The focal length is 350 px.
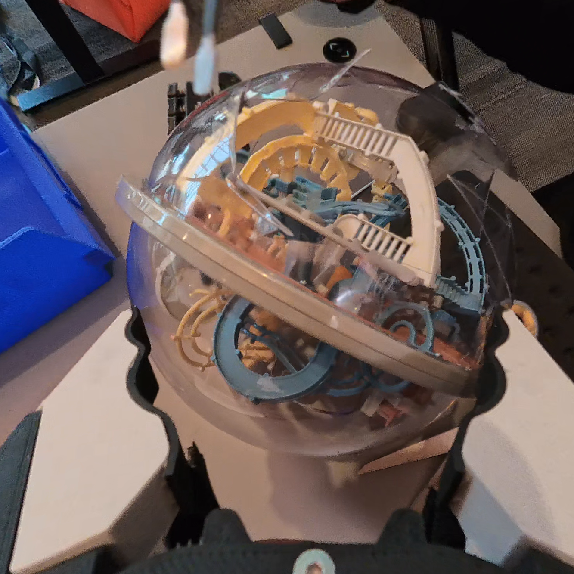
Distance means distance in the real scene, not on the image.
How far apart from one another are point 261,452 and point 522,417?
0.764 ft

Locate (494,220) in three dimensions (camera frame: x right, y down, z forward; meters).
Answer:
(0.083, -0.025, 0.135)

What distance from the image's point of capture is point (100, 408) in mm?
82

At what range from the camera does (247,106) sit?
143 mm

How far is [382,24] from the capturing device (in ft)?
1.348

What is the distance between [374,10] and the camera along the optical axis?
42.0 centimetres

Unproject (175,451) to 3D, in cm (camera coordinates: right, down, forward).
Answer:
(-2.3, 3.4, 7.0)

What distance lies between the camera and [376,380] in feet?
0.370

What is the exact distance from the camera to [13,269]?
0.252 meters

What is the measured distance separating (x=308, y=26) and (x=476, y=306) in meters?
0.419

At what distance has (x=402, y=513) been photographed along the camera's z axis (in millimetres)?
53

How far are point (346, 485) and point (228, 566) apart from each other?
0.240m

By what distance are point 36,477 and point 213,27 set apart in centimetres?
12.3

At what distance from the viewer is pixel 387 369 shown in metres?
0.097

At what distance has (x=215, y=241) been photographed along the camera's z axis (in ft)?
0.343

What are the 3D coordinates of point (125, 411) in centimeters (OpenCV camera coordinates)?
(-3.7, 3.0, 8.0)
